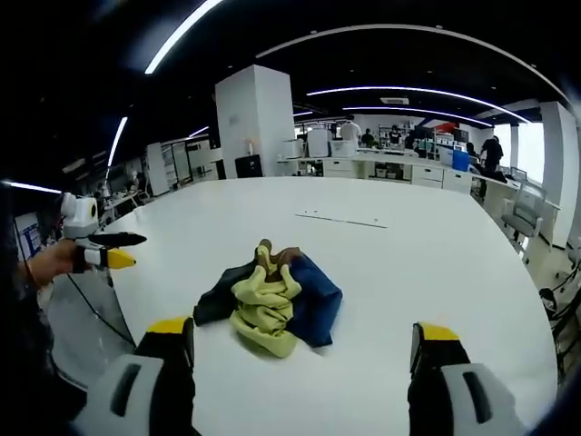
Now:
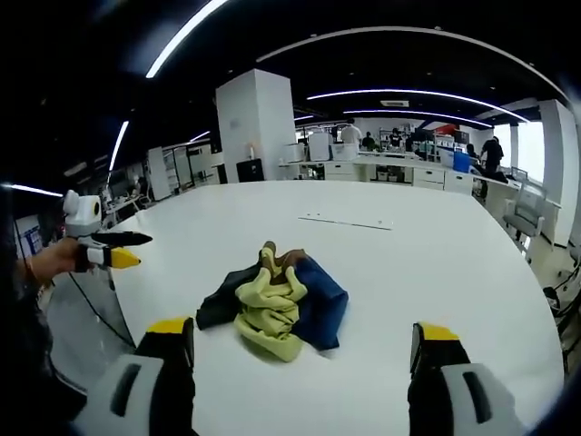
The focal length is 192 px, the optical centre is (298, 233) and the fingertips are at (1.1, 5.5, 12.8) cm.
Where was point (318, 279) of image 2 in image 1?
[313, 276]
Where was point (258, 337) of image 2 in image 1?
[253, 334]
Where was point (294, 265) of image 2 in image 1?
[289, 263]
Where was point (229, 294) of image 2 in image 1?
[225, 291]
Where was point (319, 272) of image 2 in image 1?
[313, 270]
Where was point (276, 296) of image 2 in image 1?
[271, 294]
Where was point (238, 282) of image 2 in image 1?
[234, 280]
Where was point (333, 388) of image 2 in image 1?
[326, 385]
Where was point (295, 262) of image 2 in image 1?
[290, 260]
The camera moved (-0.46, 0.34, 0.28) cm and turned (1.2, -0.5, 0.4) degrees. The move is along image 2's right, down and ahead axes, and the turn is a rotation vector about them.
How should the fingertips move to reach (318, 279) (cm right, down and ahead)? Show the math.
Same point in image 1: (313, 276)
Lens distortion: small
Without the rotation = (313, 276) rotated by (-1.2, 0.5, -0.4) degrees = (315, 280)
Disparity in x = 315 - 318 = -3 px, too small to triangulate
Estimated depth ≈ 26.6 cm
Right of the camera = (x - centre x) × depth / focal length = (318 - 298) × 26.6 / 192 = 2.8 cm
Down from the camera = (y - centre y) × depth / focal length = (279 - 233) × 26.6 / 192 = 6.4 cm
From the fingertips = (right, down, depth) - fingertips = (2.8, 6.4, 26.6) - (1.1, 5.5, 12.8) = (1.7, 0.9, 13.8) cm
Between the fingers? no
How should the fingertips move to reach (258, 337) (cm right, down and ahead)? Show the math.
Same point in image 1: (253, 334)
Lens distortion: too large to triangulate
Estimated depth ≈ 20.8 cm
Right of the camera ≈ -5.0 cm
Down from the camera ≈ 12.8 cm
From the fingertips = (right, down, depth) - fingertips = (-5.0, 12.8, 20.8) - (1.1, 5.5, 12.8) = (-6.1, 7.3, 8.0) cm
Between the fingers? no
